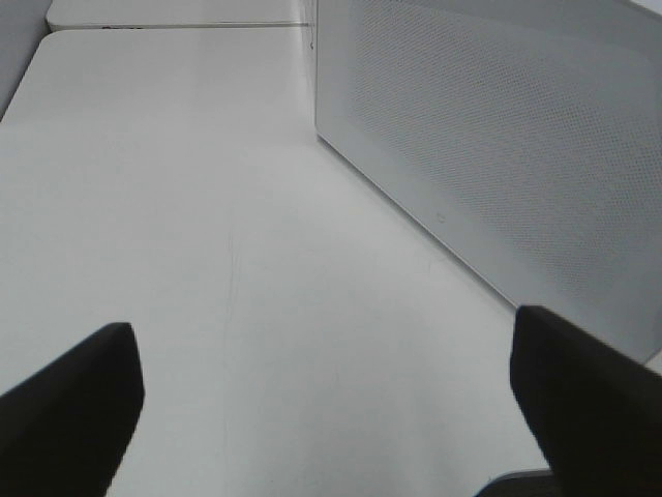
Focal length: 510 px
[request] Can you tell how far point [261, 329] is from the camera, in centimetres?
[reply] Depth: 39.2 cm.
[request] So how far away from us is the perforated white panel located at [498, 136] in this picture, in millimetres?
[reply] About 332 mm from the camera.
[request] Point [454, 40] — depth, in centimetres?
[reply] It's roughly 32.5 cm from the lens.
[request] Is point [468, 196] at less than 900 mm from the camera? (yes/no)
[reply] yes
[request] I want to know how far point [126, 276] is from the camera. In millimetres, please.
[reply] Maybe 420 mm.
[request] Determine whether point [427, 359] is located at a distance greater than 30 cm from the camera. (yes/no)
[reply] yes
